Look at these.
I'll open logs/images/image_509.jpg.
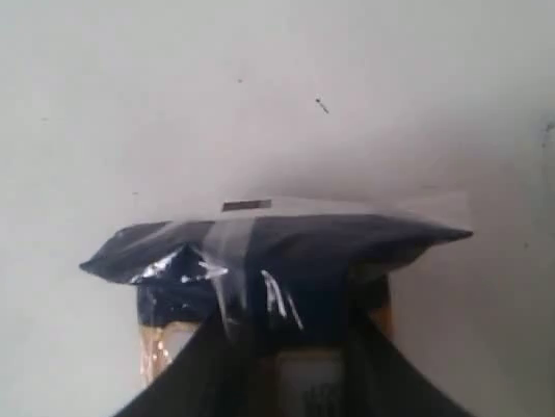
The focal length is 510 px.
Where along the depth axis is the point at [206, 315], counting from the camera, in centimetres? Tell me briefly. Estimated at 10.8 cm.
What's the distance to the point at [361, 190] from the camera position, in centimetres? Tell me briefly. I'd estimate 17.3 cm.
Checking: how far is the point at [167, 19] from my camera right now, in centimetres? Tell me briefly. The camera is 17.6 cm from the point at [167, 19].
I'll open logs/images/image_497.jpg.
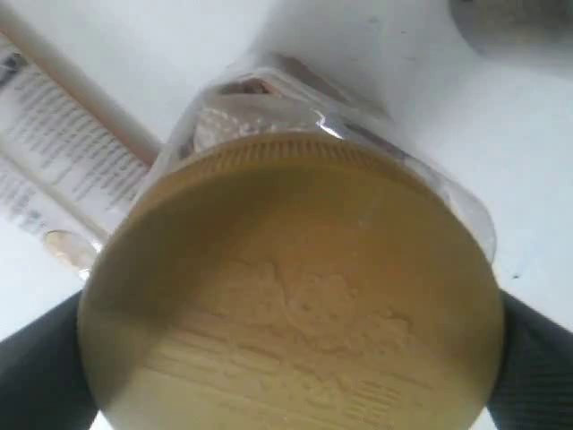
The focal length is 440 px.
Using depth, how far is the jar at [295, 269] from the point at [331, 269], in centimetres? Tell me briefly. That's roughly 0.6 cm.
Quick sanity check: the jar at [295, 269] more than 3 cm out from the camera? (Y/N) Y.
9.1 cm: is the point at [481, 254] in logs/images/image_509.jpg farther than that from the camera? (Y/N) Y.
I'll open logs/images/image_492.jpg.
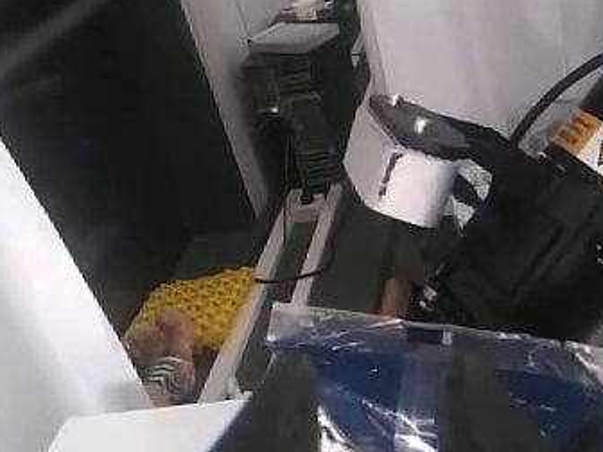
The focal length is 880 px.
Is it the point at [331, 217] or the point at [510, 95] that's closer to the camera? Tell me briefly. It's the point at [510, 95].
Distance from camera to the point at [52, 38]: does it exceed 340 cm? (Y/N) N.
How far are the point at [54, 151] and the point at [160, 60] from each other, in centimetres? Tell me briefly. Around 41.3 cm, point to point.
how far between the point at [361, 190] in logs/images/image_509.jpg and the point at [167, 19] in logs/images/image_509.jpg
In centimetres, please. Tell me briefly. roughly 8.9 cm
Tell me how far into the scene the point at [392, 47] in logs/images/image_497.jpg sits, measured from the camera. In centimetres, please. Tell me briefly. It's 22.7 cm away.
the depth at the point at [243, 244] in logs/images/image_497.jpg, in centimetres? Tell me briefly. The camera is 7.1 cm from the point at [243, 244] in logs/images/image_497.jpg.
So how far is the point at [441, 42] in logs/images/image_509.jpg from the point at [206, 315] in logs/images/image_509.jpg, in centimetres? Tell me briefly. ~12.7 cm
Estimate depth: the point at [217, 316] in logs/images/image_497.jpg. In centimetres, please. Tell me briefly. 7.4 cm or so.
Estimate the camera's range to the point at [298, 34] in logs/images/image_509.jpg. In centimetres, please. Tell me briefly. Maybe 17.6 cm.
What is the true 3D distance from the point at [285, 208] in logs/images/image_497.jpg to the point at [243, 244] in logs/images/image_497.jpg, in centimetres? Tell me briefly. Roughly 0.9 cm.
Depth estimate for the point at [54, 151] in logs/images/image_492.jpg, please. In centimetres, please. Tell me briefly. Approximately 267.4 cm.
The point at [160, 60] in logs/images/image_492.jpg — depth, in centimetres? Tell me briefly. Close to 269.8 cm.
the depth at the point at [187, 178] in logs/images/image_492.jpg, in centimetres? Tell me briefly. Roughly 292.5 cm.
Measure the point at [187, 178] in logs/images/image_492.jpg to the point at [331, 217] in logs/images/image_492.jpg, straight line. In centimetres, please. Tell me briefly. Straight line: 48.9 cm.
